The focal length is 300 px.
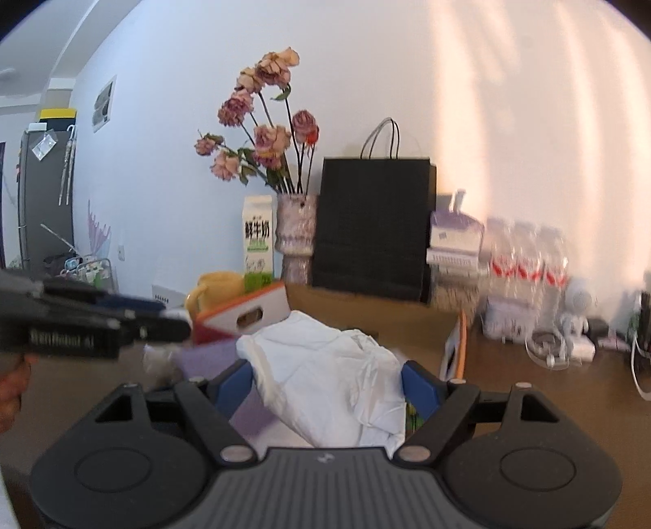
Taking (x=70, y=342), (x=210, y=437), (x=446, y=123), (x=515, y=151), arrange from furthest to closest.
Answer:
(x=446, y=123)
(x=515, y=151)
(x=70, y=342)
(x=210, y=437)

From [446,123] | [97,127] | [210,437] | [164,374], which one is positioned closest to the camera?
[210,437]

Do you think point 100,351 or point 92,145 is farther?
point 92,145

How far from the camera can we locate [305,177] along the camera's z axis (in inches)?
28.74

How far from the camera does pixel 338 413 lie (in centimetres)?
11.9

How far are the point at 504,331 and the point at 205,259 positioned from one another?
100.1cm

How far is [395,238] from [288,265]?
0.288m

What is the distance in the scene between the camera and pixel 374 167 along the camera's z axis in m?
0.596

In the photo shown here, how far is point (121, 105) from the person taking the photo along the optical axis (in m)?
1.239

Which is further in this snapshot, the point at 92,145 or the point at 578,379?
the point at 92,145

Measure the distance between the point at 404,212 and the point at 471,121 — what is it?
0.965ft

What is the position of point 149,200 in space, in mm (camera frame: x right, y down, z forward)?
(-837, -442, 1205)

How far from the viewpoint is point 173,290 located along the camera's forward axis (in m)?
1.235

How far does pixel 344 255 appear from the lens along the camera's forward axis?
0.675 m

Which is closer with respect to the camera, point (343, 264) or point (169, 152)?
point (343, 264)

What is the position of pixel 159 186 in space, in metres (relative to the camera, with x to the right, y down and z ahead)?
(-0.747, -0.482, 1.144)

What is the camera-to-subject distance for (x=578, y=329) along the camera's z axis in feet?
1.624

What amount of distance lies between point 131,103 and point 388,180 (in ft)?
5.233

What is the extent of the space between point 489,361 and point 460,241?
0.226 m

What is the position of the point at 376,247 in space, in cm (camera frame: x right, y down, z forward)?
(10.6, -9.9, 63.0)

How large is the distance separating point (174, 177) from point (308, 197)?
0.757m

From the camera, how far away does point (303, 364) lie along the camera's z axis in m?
0.131

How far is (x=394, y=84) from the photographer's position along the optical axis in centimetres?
61.3
